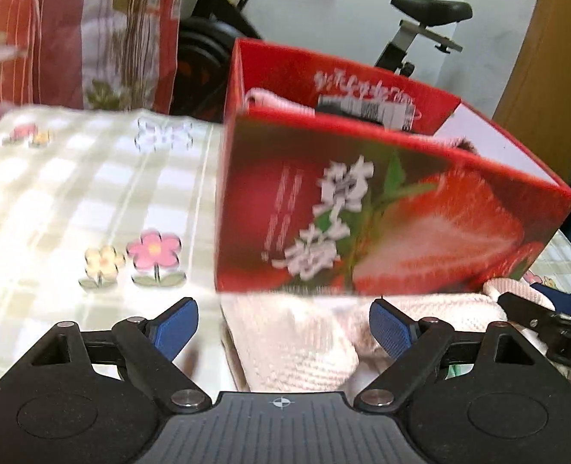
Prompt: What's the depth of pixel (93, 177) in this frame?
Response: roughly 10.6 in

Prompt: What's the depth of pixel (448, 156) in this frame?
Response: roughly 6.2 in

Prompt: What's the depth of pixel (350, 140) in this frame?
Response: roughly 5.7 in

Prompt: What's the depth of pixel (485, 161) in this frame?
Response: roughly 6.5 in

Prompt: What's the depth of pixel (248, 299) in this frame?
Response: roughly 6.9 in

